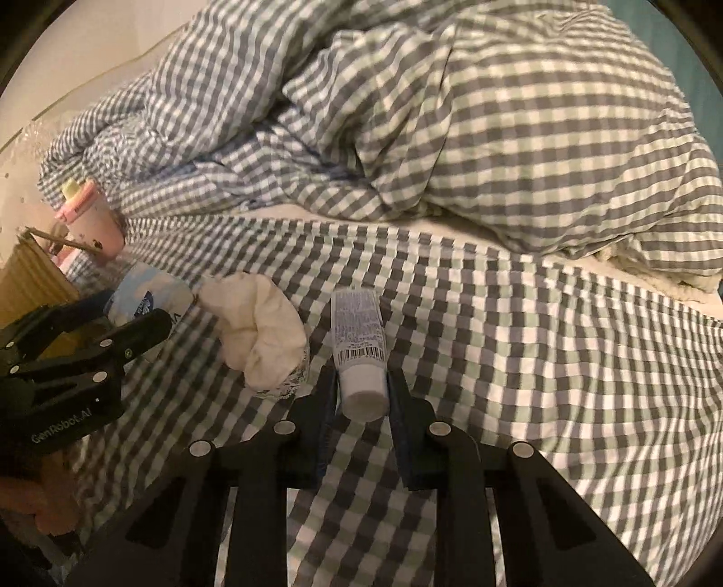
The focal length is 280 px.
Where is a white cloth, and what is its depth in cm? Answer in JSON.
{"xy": [262, 334], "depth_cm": 16.6}
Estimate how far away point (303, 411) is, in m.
0.088
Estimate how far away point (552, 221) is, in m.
0.155
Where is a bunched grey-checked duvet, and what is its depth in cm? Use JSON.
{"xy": [497, 136], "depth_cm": 13.8}
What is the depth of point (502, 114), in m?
0.129
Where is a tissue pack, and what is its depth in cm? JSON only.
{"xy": [145, 294], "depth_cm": 13.5}
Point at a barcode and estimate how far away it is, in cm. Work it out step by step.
Pixel: (361, 354)
Edges: (340, 354), (382, 354)
Span in pixels = 382 - 340 = 42 px
Actual span ~ 1.9 cm
Distance = focal length * actual span / span in pixels = 280 * 1.9 / 42 = 12.7 cm
